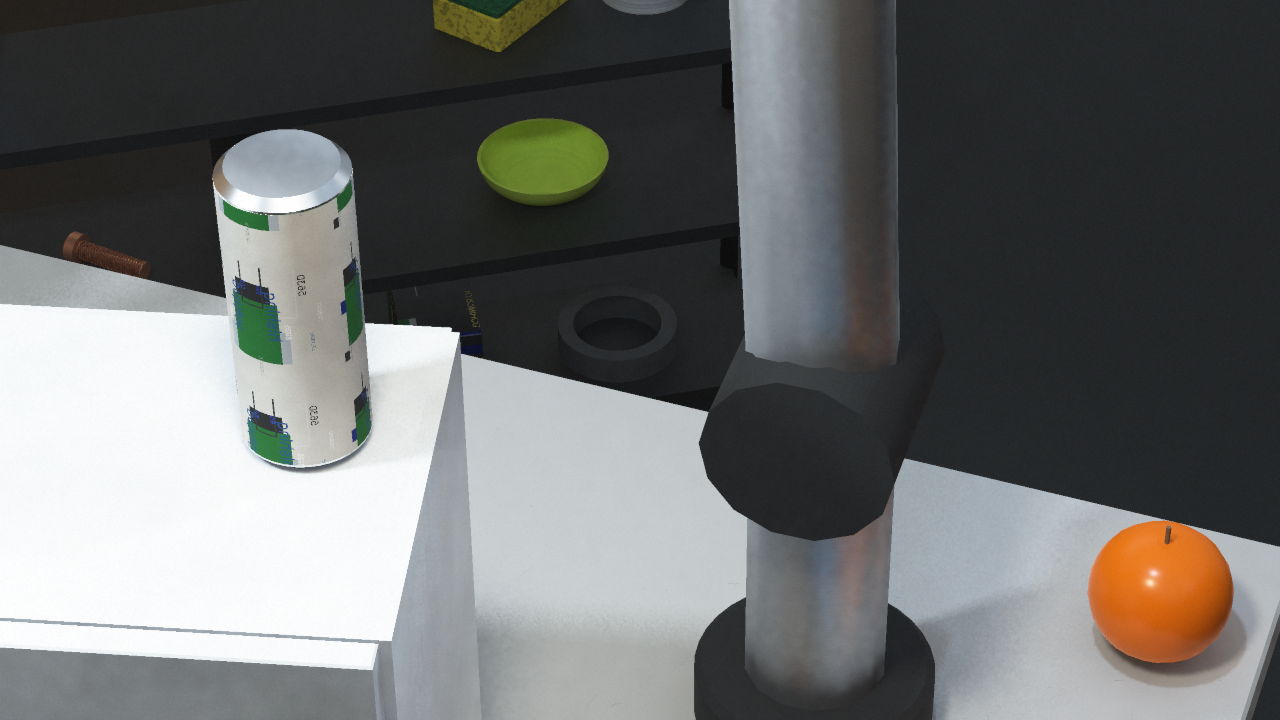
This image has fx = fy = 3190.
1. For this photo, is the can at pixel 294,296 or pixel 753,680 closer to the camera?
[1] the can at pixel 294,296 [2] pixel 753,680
1
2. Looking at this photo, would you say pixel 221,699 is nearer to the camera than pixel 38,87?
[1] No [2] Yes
2
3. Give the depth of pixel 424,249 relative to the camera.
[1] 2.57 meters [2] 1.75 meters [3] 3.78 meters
1
